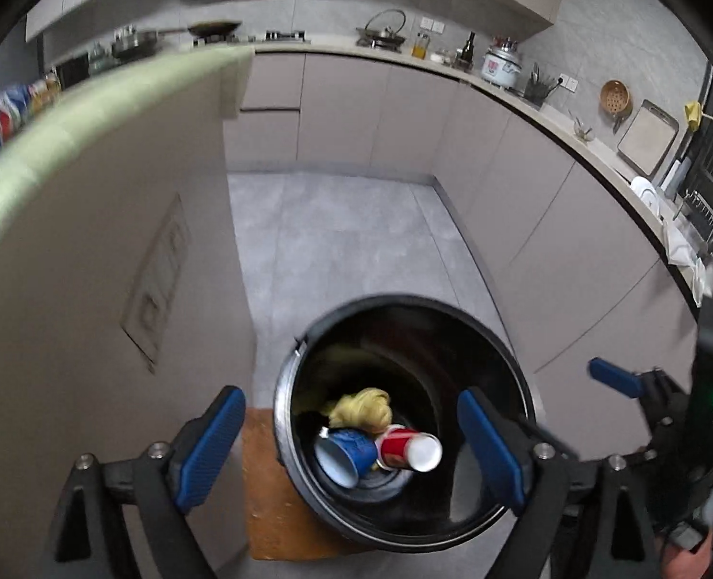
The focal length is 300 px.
Prompt: For this image, determine the depth of pixel (x=506, y=260). In m, please. Number only.
Response: 1.142

Prompt: Which sits in front relative to the camera, pixel (x=565, y=295) or pixel (x=277, y=205)?
Response: pixel (x=565, y=295)

Prompt: How far do you reckon pixel (x=506, y=260) is from pixel (x=321, y=112) (m)? Number only.
Response: 1.194

Prompt: Does pixel (x=321, y=112) fall at a range of less than 2 meters from the camera? True or false?
Response: True

Prompt: What is the distance between the camera and pixel (x=423, y=334) (m)? Number only.
Response: 0.332

Prompt: what depth is pixel (x=448, y=358) at
In m, please. Number only.
Response: 0.334

Prompt: Measure the straight-line distance from pixel (x=448, y=358) to pixel (x=277, y=205). In m, please. Number only.
Response: 1.333

